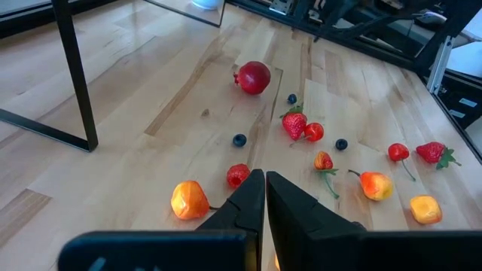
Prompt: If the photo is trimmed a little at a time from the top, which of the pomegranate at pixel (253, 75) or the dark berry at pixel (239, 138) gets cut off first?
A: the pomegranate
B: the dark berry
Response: A: the pomegranate

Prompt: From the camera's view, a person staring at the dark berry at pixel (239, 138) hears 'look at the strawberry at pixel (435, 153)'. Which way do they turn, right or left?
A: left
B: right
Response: B: right

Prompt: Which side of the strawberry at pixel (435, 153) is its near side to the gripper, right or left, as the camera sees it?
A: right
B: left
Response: B: left

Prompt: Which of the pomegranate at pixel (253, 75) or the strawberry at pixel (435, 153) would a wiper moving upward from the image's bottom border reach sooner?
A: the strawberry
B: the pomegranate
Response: A: the strawberry

